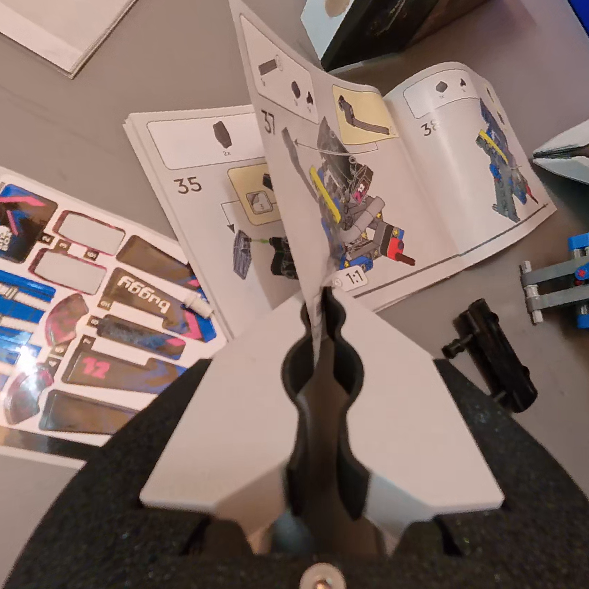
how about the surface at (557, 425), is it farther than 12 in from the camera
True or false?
False.

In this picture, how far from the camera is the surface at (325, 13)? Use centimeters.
18.8 cm from the camera.

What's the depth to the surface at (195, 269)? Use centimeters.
That's 14.3 cm.

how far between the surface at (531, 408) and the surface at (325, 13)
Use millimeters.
The distance is about 221 mm.

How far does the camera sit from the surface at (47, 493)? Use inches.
That's 4.1 in.

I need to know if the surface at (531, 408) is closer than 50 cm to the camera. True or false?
True.

